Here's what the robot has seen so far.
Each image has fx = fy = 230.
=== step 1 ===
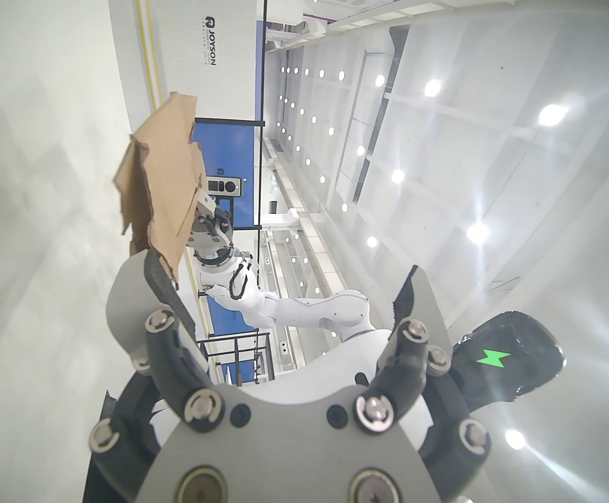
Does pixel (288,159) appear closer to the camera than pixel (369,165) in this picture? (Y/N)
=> N.
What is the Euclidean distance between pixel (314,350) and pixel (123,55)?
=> I get 17.8 feet.
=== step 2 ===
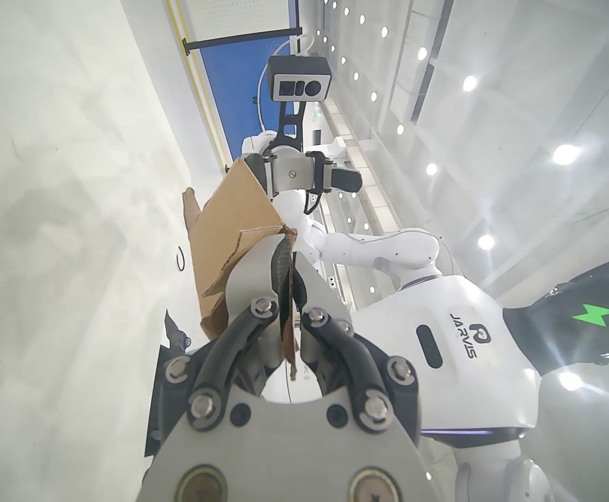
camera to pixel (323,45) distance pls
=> Close to 19.6 feet.
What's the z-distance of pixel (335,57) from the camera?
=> I'd estimate 19.9 feet.
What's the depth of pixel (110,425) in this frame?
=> The camera is 0.8 feet from pixel (110,425).
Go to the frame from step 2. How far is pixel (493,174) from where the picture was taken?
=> The camera is 10.6 feet from pixel (493,174).
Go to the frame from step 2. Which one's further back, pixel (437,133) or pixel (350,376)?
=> It's pixel (437,133).
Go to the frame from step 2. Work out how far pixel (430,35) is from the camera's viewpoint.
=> Somewhere near 11.5 feet.
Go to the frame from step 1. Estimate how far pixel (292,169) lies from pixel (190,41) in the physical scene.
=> Somewhere around 18.5 feet.
